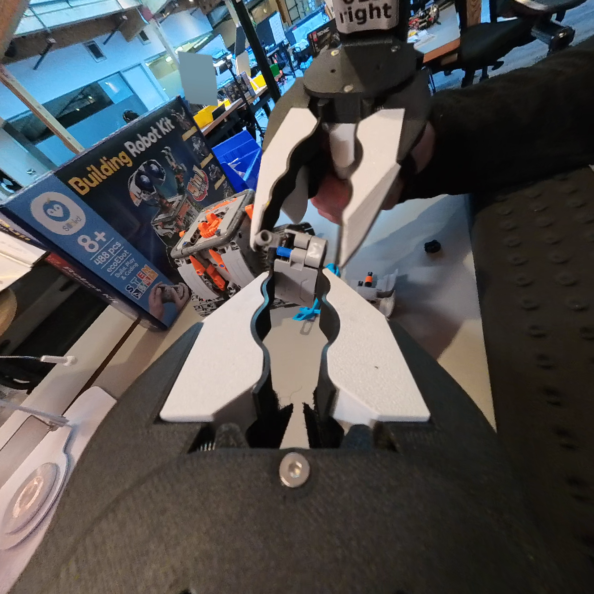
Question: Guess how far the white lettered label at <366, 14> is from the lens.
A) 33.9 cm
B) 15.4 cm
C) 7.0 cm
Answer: B)

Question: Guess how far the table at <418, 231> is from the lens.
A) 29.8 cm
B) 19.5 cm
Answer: A)

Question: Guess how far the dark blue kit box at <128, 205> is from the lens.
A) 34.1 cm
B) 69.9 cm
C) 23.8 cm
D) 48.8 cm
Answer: A)

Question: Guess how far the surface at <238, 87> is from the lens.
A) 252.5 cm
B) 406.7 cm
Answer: A)

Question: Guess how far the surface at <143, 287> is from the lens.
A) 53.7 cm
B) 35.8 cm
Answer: B)

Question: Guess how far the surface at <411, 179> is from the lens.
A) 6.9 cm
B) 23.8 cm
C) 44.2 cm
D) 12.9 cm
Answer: B)

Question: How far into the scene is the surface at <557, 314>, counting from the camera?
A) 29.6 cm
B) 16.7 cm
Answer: B)

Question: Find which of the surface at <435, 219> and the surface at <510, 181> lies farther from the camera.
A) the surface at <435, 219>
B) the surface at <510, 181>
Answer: A)

